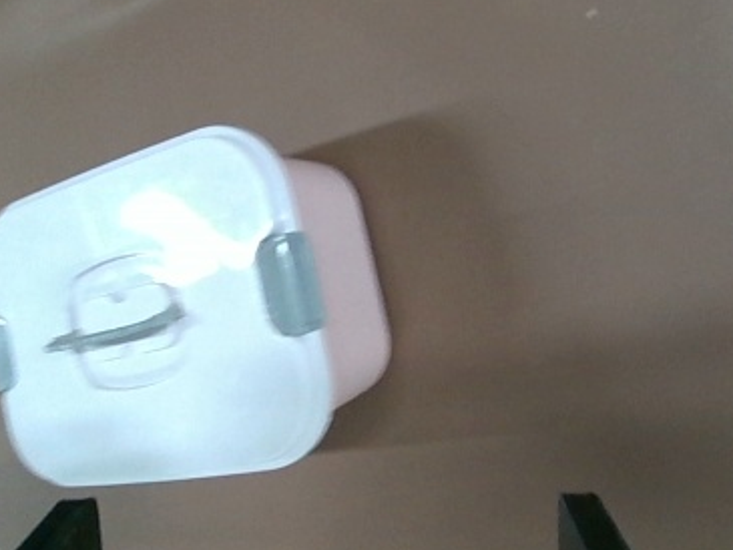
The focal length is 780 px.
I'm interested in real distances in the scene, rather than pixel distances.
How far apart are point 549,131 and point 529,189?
0.04m

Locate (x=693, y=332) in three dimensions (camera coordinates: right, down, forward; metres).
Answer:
(0.222, 0.038, 0.525)

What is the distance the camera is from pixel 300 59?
26.06 inches

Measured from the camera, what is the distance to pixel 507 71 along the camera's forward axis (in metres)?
0.57

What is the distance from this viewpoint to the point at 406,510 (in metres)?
0.66

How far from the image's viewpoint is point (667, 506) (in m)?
0.55

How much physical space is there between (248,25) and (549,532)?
493 millimetres

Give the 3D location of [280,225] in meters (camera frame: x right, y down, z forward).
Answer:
(-0.055, -0.032, 0.504)

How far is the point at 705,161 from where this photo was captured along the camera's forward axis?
19.97 inches

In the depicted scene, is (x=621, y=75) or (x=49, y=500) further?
(x=49, y=500)

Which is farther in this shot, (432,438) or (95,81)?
(95,81)

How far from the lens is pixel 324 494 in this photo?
0.70m

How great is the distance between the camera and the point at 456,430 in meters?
0.62

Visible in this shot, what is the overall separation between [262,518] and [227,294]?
302 millimetres

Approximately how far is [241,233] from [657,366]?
29.9 cm

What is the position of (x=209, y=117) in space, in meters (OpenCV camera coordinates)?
(-0.145, -0.147, 0.718)

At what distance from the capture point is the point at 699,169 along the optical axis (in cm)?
51.0

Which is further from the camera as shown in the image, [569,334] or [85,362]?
[85,362]

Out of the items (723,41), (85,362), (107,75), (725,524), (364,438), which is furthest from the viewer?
(107,75)

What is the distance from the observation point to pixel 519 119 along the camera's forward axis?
0.57m

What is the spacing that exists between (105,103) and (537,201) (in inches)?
18.28

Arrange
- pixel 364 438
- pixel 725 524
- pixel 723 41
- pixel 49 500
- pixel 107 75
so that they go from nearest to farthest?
pixel 723 41, pixel 725 524, pixel 364 438, pixel 107 75, pixel 49 500

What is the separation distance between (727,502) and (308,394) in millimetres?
292
